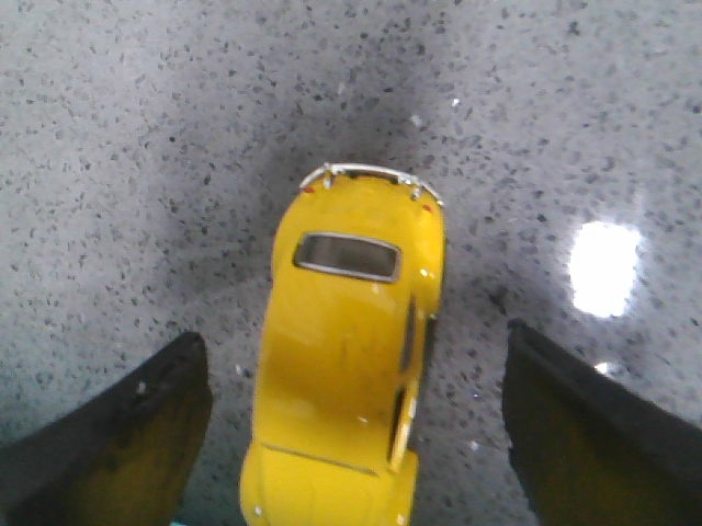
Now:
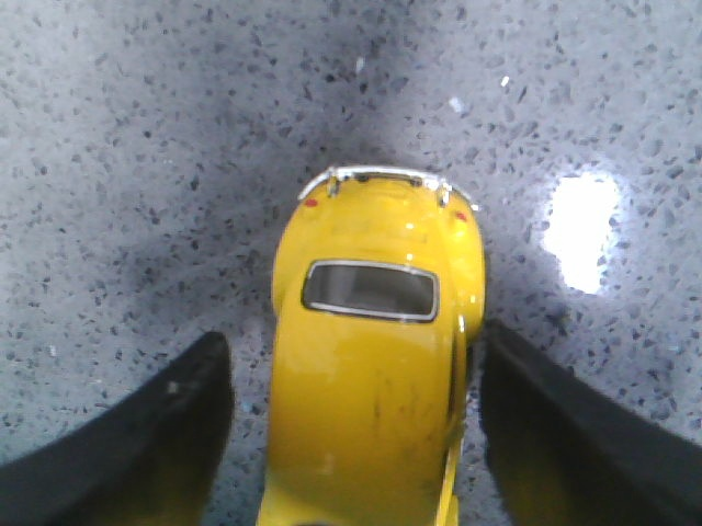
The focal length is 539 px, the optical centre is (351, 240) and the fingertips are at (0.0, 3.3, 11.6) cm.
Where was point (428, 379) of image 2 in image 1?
[386, 326]
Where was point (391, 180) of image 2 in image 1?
[374, 177]
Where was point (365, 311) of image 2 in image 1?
[342, 271]
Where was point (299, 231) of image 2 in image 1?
[297, 212]
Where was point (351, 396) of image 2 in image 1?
[325, 337]
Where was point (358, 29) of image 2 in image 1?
[340, 60]
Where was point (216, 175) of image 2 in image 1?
[224, 173]
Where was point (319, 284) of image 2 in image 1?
[307, 249]
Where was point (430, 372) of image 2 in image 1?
[388, 321]
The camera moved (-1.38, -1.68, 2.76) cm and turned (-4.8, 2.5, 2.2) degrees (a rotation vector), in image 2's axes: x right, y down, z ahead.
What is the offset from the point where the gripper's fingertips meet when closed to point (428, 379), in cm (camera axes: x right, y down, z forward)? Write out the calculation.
In image 1: (386, 326)
Lens distortion: small
With the camera's turn undone = (386, 326) rotated by (4.8, -2.5, -2.2) degrees = (365, 279)
Disparity in y = 279 - 379 = -100 px
Pixels from centre = 279 - 240 = 39 px
Depth = (focal length × move down - pixels from centre × move ahead) / disparity = (539 × (-1.68) - 39 × 2.76) / (-100) = (-905.52 - 107.64) / (-100) = -1013.16 / (-100) = 10.1 cm
Right of the camera = (x - centre x) × depth / focal length = (428 - 351) × 10.1 / 539 = 1.4 cm
Down from the camera = (y - centre y) × depth / focal length = (379 - 240) × 10.1 / 539 = 2.6 cm
Offset = (right, down, depth) - fingertips = (1.4, 2.6, 10.1) - (0.0, 3.3, 11.6) = (1.4, -0.7, -1.5) cm
Would closing now pinch that exact spot? maybe
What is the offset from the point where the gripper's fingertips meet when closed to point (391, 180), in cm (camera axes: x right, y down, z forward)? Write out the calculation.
In image 1: (374, 177)
Lens distortion: small
With the camera's turn undone = (374, 177) rotated by (4.8, -2.5, -2.2) degrees = (347, 130)
Disparity in y = 130 - 180 = -50 px
Pixels from centre = 130 - 240 = -110 px
Depth = (focal length × move down - pixels from centre × move ahead) / disparity = (539 × (-1.68) - (-110) × 2.76) / (-50) = (-905.52 - (-303.6)) / (-50) = -601.92 / (-50) = 12.0 cm
Right of the camera = (x - centre x) × depth / focal length = (391 - 351) × 12.0 / 539 = 0.9 cm
Down from the camera = (y - centre y) × depth / focal length = (180 - 240) × 12.0 / 539 = -1.3 cm
Offset = (right, down, depth) - fingertips = (0.9, -1.3, 12.0) - (0.0, 3.3, 11.6) = (0.9, -4.6, 0.4) cm
Would closing now pinch that exact spot? no
